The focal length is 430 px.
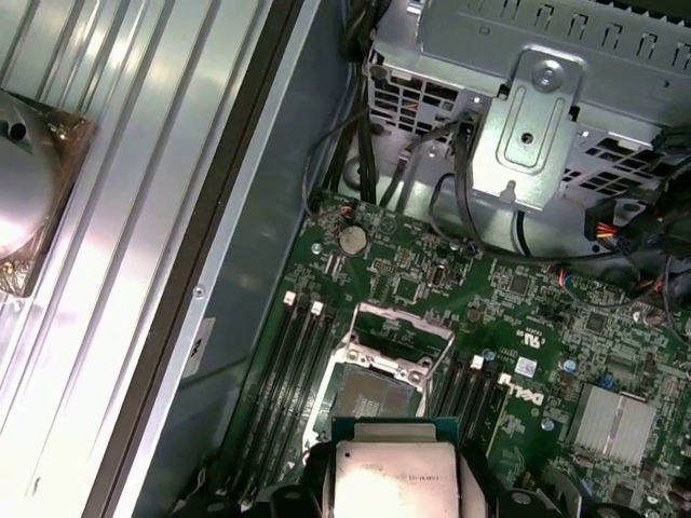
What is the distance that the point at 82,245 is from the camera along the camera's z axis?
1.149 ft

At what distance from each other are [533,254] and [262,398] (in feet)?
0.74

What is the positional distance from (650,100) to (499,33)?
0.09 metres

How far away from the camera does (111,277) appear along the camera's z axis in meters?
0.35

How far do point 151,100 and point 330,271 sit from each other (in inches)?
8.19

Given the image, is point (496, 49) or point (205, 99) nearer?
point (496, 49)

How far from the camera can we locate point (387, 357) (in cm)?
30.6

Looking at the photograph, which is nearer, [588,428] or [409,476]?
[409,476]

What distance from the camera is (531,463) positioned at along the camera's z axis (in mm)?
301

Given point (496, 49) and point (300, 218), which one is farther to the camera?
point (300, 218)

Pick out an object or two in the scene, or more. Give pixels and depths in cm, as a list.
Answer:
- green board [432,270]: 31.0 cm

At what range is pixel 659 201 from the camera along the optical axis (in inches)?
9.22

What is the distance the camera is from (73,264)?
35.0cm

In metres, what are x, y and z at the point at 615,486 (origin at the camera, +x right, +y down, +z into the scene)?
(0.192, 0.156, 0.298)

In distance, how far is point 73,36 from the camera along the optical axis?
0.35m

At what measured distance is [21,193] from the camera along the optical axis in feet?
1.08

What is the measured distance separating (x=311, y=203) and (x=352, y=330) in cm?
9.7

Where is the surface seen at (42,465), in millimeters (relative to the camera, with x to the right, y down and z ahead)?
(-246, 164, 345)
